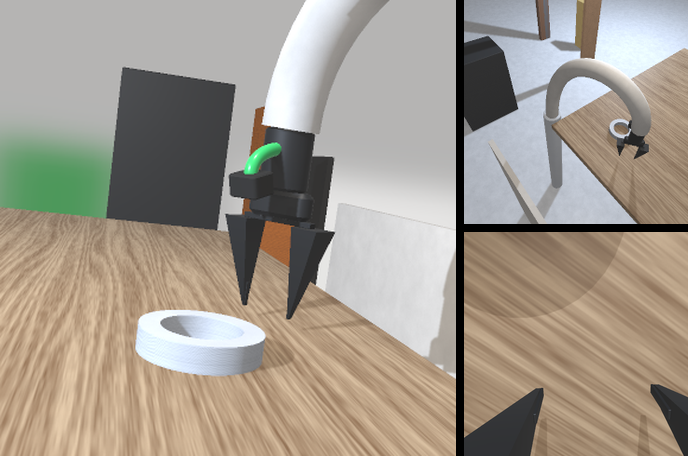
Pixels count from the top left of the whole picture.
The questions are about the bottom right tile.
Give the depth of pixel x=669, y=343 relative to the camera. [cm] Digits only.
14.7
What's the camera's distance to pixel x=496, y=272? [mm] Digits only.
135
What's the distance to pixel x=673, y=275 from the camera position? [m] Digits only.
0.136
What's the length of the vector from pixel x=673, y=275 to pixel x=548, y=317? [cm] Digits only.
7.2
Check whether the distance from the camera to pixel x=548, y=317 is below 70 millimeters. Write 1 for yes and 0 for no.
0
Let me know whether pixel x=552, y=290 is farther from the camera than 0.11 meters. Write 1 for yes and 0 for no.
1
